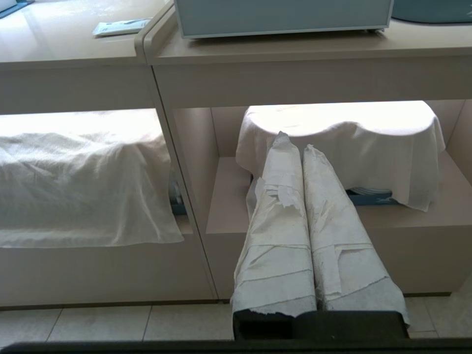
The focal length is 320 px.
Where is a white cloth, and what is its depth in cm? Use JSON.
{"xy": [379, 139], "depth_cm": 79.7}
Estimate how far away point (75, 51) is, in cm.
57.6
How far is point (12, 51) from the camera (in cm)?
58.8
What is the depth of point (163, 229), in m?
0.88
